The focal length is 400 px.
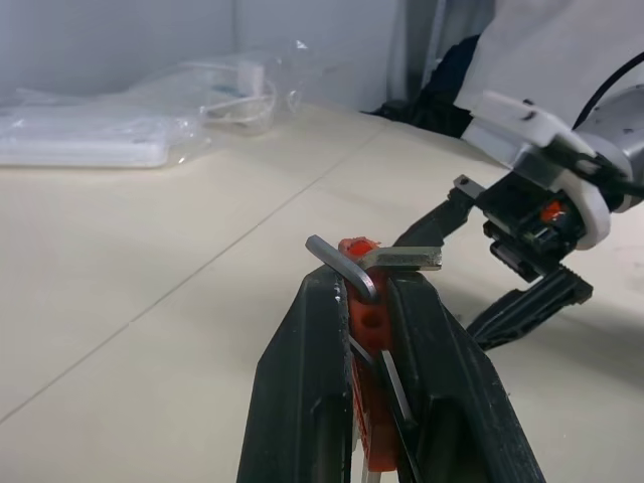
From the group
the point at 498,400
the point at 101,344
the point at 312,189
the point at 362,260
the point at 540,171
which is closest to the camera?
the point at 498,400

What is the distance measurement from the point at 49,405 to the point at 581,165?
30.2cm

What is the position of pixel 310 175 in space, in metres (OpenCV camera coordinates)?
(-0.015, -0.085, 0.501)

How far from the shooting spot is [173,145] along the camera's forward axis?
19.79 inches

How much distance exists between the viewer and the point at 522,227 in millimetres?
203

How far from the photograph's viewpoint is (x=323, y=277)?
8.2 centimetres

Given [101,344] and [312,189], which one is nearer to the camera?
[101,344]

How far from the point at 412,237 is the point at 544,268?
0.071 meters

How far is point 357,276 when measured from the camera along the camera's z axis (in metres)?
0.080

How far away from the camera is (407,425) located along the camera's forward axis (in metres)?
0.061

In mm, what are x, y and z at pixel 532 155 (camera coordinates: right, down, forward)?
(92, -38, 172)

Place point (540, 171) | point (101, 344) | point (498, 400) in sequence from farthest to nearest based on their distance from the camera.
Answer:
point (101, 344) → point (540, 171) → point (498, 400)

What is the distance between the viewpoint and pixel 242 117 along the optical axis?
0.574 meters

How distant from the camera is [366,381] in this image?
0.070 metres

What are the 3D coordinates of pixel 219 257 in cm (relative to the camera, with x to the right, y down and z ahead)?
(-9.0, 1.2, 34.8)

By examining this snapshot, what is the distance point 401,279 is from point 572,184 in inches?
6.05

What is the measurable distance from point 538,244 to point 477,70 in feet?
1.755

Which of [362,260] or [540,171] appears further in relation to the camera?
[540,171]

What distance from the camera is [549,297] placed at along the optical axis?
18.6 cm

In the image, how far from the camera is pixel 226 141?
0.559 metres

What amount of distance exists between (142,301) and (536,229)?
0.872ft

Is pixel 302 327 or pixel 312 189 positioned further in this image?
pixel 312 189

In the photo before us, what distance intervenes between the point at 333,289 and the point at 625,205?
204 mm
